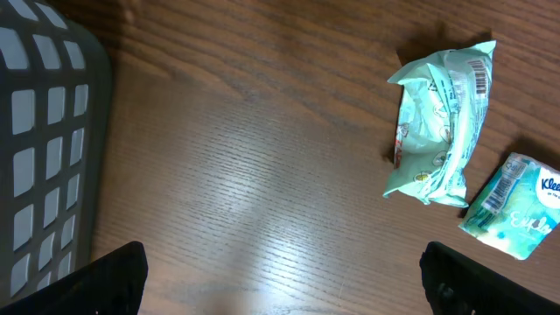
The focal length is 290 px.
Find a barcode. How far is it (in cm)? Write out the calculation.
Location: (477, 65)
Edge pixels: (474, 60), (485, 96)
Apparent size = sqrt((485 - 474)**2 + (96 - 60)**2) = 38 px
Physical size ~ 2.6 cm
Distance from the camera = focal length * physical size / apparent size = 290 * 2.6 / 38 = 19.8 cm
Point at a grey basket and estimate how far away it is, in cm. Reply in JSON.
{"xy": [55, 69], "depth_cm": 15.9}
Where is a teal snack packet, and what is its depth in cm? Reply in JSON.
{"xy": [446, 80], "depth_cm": 18.2}
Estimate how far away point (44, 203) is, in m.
0.18
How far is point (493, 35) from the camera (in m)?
0.21
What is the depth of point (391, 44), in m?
0.21
